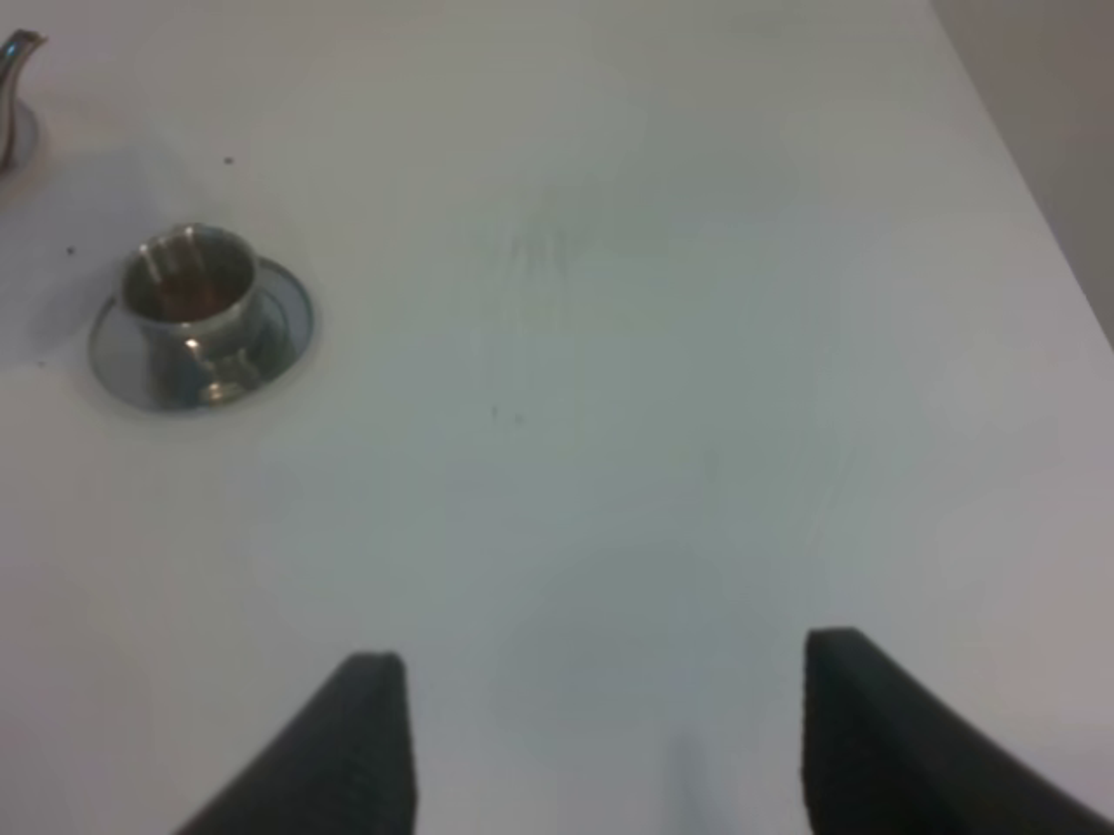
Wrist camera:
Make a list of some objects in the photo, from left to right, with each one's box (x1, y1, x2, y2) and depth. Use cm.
1. metal saucer: [89, 257, 315, 412], 44.6 cm
2. metal cup: [117, 224, 285, 407], 44.6 cm

